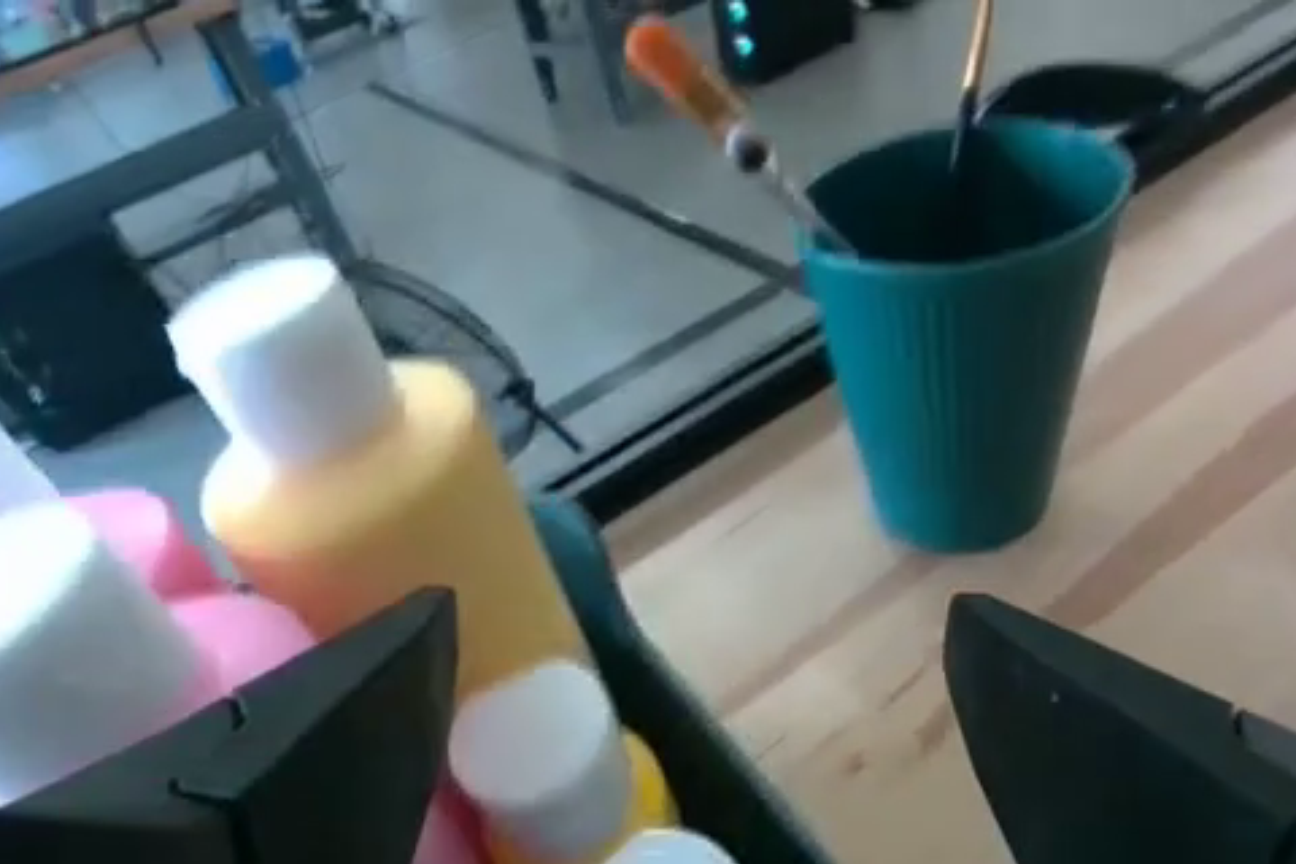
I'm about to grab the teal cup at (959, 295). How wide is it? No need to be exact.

7 centimetres

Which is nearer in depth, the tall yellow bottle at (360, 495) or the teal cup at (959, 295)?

the tall yellow bottle

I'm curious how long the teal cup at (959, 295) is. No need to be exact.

12 centimetres

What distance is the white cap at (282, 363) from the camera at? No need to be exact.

12 centimetres

